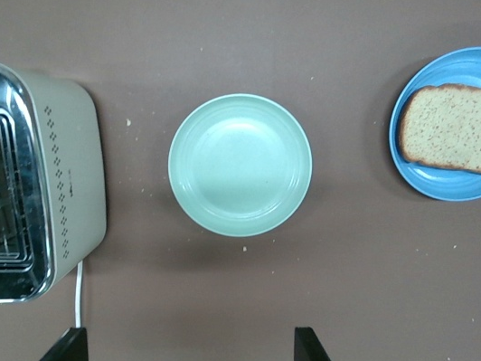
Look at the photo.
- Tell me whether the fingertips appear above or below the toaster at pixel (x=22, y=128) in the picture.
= Below
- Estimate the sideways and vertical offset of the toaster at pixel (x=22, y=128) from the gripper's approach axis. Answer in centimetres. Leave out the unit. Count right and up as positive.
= -17.3, 11.8
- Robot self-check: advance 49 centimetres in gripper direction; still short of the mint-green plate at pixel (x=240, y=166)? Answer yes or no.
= No
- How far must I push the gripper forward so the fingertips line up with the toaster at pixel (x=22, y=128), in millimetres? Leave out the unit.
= 178
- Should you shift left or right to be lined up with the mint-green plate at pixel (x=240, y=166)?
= right
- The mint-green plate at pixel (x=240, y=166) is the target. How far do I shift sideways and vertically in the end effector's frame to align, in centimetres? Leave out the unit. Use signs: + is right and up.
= 4.7, 8.4
